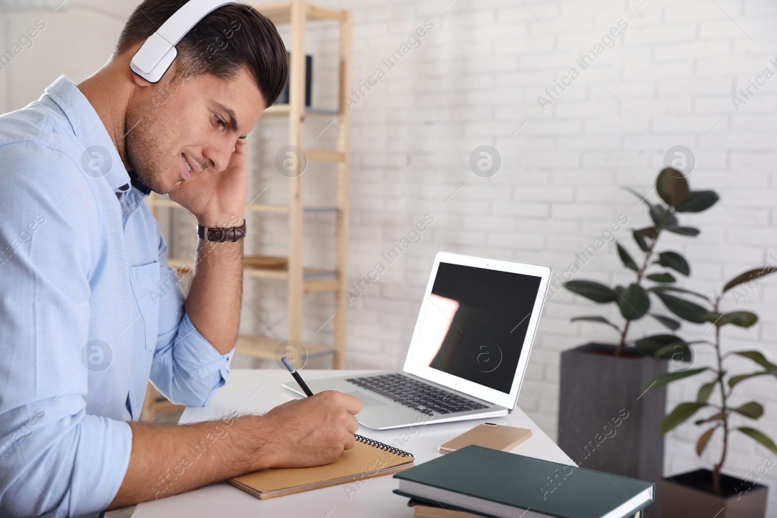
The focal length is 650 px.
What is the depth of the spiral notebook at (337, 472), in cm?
91.3
